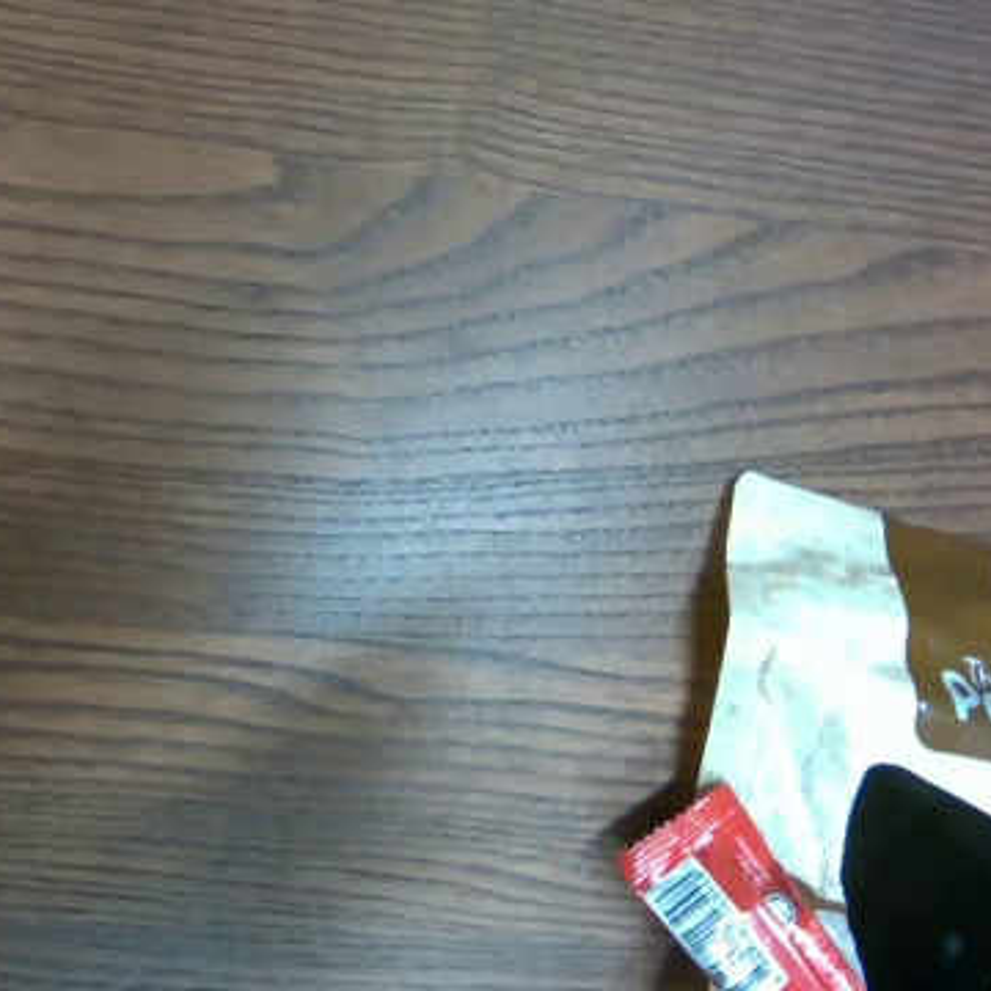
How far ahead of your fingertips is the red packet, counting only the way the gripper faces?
3.1 in.
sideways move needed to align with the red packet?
Right: 3.2 in.
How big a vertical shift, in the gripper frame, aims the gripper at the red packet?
Down: 4.0 in.
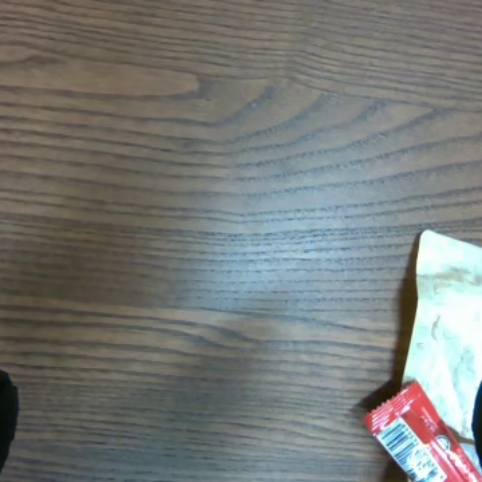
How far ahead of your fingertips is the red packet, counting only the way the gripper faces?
3.1 in.
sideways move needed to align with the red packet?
Right: 3.2 in.
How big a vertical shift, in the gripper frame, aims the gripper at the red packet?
Down: 4.0 in.
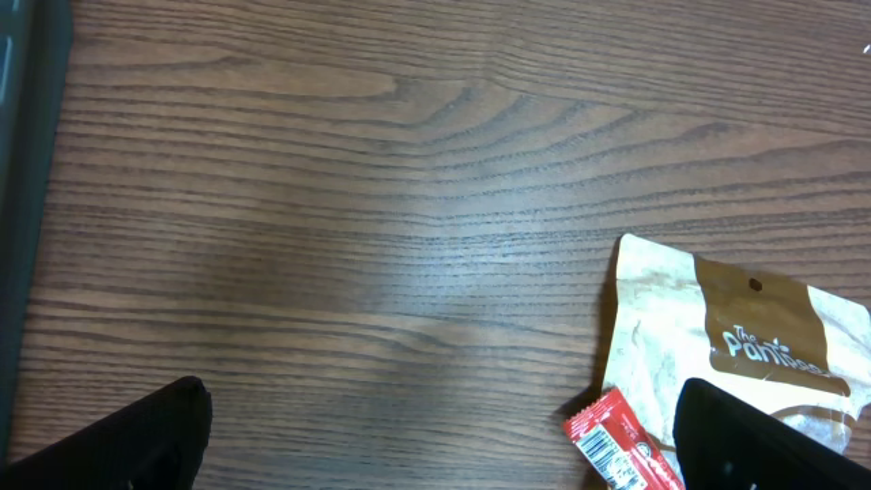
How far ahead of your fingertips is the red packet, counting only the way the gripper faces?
3.1 in.
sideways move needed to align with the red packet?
Right: 3.2 in.
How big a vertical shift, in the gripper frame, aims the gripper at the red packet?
Down: 4.0 in.
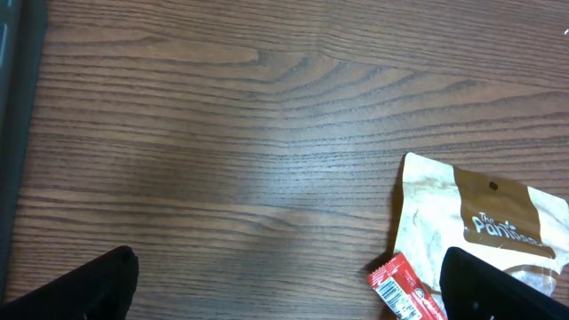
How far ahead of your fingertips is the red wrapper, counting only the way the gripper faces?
3.2 in.
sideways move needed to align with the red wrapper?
Right: 3.2 in.
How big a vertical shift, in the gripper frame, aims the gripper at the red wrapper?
Down: 4.0 in.
